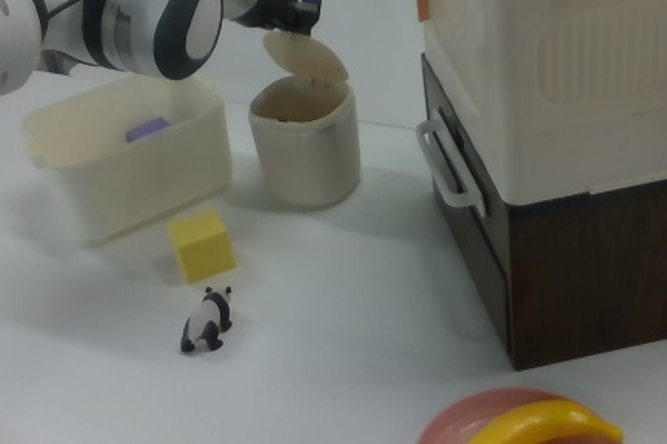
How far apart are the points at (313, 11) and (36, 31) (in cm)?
42.3
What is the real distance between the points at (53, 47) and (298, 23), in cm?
32.9
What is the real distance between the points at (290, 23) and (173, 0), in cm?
25.7
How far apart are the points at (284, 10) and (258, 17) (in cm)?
4.4
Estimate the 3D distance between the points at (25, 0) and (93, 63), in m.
0.24
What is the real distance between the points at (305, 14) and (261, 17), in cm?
6.9
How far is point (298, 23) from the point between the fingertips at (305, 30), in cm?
5.0
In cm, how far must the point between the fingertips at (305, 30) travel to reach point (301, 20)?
5.8
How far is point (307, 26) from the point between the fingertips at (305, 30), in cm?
6.0
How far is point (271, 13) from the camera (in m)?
1.07
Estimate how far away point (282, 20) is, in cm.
111.7
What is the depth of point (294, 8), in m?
1.10
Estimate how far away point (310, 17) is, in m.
1.11
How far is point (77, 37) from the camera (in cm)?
94.5
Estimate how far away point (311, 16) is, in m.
1.10
